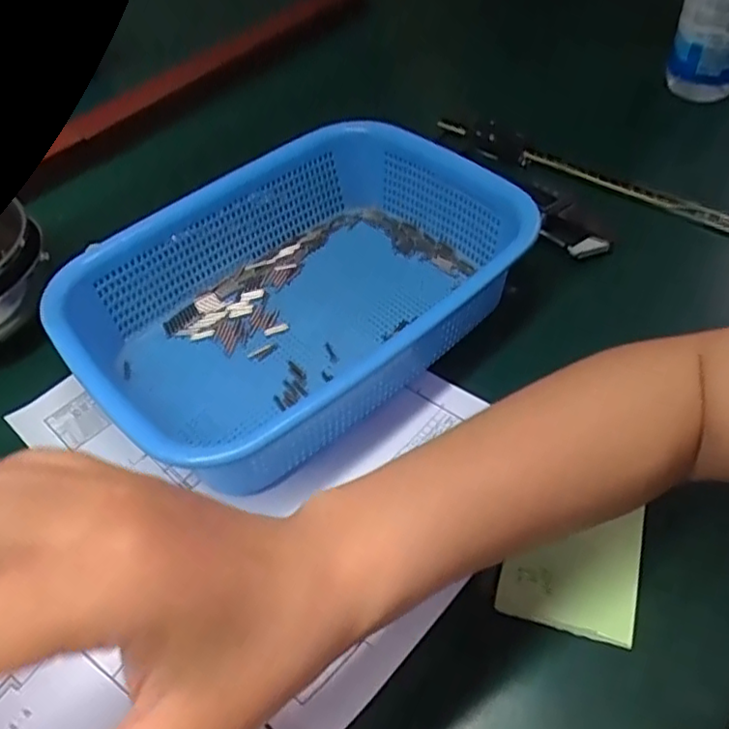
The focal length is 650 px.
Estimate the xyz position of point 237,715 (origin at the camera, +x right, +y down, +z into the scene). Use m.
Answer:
(-0.033, 0.090, 0.167)

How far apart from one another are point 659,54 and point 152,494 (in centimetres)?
49.1

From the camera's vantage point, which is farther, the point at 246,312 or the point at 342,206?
the point at 342,206

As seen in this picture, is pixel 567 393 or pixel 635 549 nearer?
pixel 567 393

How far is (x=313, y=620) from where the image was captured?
18.3cm

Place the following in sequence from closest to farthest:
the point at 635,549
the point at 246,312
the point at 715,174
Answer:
the point at 635,549 → the point at 246,312 → the point at 715,174

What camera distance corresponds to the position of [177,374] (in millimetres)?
430

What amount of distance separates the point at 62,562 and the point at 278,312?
12.44 inches

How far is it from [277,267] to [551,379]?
0.871ft

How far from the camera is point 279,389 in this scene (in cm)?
41.7

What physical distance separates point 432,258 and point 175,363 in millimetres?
200

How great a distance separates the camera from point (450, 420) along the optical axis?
1.299 feet

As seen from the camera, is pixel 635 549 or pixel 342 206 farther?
pixel 342 206

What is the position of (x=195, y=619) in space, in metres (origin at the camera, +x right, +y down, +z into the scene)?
(-0.041, 0.062, 0.158)

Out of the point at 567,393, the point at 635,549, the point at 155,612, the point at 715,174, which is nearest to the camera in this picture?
the point at 155,612

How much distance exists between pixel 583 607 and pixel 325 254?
11.74 inches

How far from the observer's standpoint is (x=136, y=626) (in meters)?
0.150

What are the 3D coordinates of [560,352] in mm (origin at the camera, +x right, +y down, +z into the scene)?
(163, -10, 540)

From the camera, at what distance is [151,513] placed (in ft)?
0.549

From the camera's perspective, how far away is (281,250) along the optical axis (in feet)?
1.638

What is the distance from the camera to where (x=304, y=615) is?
0.181 m

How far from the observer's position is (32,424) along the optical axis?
0.421 meters

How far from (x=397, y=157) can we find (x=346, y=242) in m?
0.074
